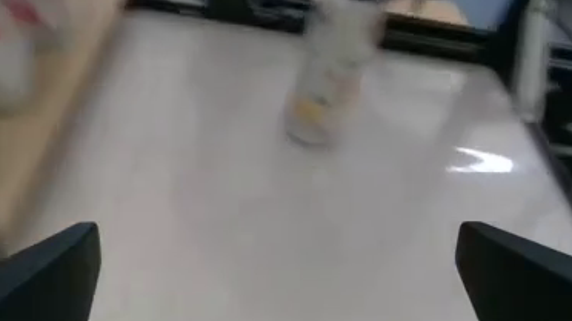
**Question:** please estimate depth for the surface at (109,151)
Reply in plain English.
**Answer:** The camera is 44 cm from the surface at (109,151).

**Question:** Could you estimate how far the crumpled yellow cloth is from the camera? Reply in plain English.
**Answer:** This photo doesn't show any crumpled yellow cloth.

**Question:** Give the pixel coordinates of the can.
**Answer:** (329,71)

